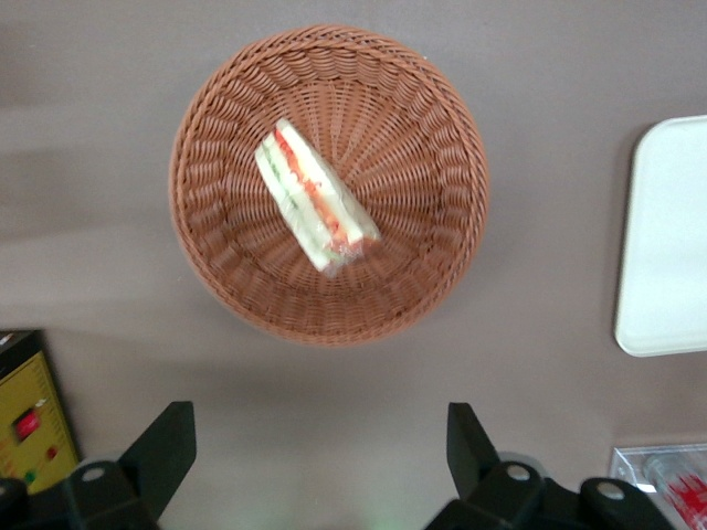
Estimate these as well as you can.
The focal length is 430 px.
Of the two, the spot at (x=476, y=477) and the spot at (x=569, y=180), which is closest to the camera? The spot at (x=476, y=477).
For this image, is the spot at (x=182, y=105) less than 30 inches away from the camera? Yes.
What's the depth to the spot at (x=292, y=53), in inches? It's about 14.1 inches away.
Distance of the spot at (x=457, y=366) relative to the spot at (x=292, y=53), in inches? Just about 15.0 inches.
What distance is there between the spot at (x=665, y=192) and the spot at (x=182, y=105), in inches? Around 19.8 inches.
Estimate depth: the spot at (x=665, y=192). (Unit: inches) About 17.7 inches.
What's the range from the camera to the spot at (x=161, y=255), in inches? Around 18.4 inches.
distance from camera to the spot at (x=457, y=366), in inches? Its depth is about 20.4 inches.
